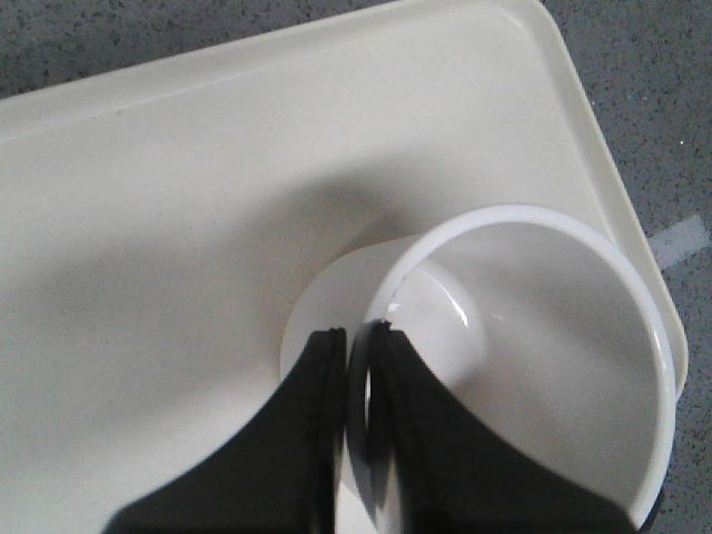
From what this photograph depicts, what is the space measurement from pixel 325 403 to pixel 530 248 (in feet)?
0.292

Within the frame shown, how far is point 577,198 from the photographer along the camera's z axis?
268 mm

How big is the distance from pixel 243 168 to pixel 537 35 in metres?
0.156

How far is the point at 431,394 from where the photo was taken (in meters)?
0.085

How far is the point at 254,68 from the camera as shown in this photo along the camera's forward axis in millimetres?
218

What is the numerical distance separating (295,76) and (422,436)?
181mm

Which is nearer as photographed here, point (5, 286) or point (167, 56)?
point (5, 286)

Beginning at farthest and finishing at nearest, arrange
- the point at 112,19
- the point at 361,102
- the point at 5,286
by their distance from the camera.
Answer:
the point at 361,102 → the point at 112,19 → the point at 5,286

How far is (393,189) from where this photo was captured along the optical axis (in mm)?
233

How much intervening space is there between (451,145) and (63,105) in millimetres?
154

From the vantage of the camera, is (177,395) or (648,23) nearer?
(177,395)

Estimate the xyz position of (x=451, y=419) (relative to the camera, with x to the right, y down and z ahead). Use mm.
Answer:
(13, 25, 78)

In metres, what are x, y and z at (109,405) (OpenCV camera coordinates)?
(-0.083, 0.055, 0.185)

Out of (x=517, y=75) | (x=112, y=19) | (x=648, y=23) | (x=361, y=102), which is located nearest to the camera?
(x=112, y=19)

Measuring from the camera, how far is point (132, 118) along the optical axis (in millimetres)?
199

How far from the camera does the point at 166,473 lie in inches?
7.42

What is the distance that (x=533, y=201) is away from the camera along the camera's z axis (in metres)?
0.258

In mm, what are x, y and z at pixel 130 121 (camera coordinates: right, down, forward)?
(-82, -44, 199)

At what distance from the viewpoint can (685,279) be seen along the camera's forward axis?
0.949ft

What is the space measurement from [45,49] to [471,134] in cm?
17.3

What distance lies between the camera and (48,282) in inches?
7.22

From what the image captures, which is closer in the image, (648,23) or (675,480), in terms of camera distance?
(675,480)

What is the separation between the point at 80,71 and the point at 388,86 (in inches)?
4.75
